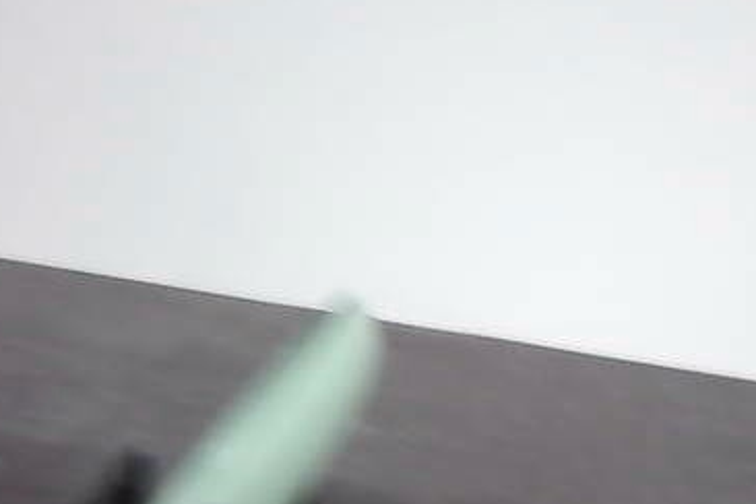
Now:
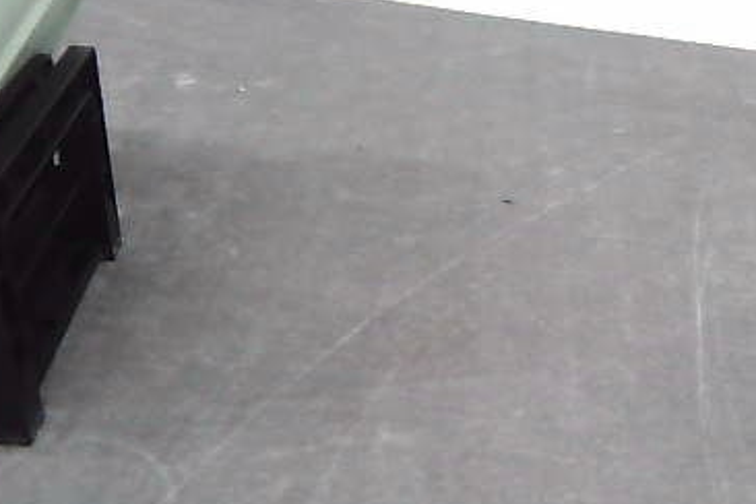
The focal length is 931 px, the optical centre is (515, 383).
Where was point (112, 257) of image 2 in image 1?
out of view
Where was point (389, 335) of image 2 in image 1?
out of view
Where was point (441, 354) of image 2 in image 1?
out of view
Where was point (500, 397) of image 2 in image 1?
out of view
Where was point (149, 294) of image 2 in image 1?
out of view
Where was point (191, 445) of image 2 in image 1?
out of view
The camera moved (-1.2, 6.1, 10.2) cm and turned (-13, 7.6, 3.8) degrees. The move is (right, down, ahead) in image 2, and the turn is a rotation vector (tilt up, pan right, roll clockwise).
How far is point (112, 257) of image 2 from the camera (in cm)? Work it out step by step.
Match in image 1: out of view, so can't triangulate
Depth ≈ 35.7 cm
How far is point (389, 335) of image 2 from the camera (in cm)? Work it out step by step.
Match in image 1: out of view, so can't triangulate
Depth ≈ 34.6 cm
